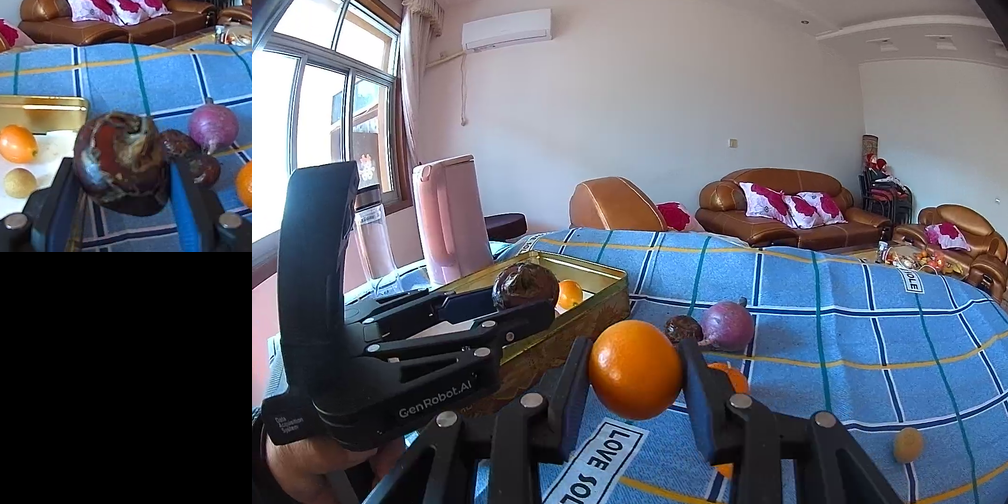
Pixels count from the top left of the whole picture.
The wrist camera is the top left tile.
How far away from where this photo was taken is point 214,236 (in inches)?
3.03

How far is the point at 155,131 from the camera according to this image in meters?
0.11

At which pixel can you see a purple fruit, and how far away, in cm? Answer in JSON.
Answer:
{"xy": [212, 124], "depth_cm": 27.3}

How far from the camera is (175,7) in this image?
10.494ft

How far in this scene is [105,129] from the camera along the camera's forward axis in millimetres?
108

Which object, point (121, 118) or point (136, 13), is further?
point (136, 13)

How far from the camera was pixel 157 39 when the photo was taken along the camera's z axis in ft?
8.23

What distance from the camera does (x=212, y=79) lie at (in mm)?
362

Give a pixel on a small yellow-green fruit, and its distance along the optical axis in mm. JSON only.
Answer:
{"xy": [19, 183], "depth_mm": 220}

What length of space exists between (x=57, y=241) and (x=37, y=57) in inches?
12.43

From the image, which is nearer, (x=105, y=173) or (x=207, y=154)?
(x=105, y=173)

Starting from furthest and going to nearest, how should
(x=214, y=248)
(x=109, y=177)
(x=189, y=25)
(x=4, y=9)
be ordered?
(x=189, y=25)
(x=4, y=9)
(x=109, y=177)
(x=214, y=248)

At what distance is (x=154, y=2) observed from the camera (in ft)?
9.39

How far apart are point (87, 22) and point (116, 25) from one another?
23.4 centimetres

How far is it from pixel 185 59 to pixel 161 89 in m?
0.05

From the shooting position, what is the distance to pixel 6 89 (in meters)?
0.33

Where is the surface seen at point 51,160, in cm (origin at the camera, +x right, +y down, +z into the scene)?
(-7.1, 3.4, 27.6)

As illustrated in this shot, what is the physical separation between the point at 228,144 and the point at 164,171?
190mm

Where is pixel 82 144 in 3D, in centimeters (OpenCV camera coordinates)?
(-1.6, 0.7, 10.8)

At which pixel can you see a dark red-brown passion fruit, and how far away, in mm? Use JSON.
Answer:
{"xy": [119, 165], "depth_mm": 103}
